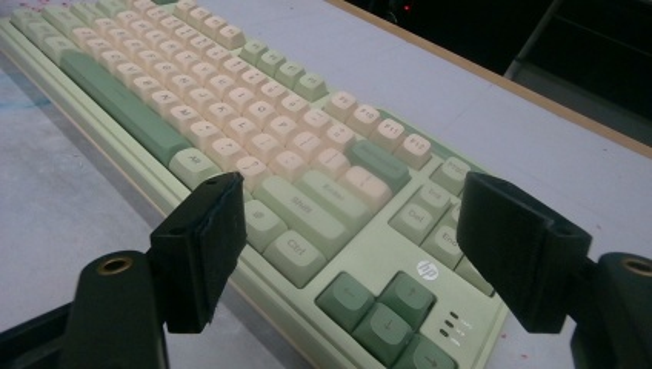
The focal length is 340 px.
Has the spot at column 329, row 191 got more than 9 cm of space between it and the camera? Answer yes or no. yes
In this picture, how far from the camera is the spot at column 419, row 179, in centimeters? I'd estimate 19.5 cm.
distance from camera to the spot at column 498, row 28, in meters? Approximately 1.468 m.
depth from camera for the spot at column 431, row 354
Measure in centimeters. 12.3 cm from the camera.
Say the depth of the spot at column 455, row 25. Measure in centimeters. That's 161.6 cm.
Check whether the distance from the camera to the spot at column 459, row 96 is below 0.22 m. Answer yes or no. no
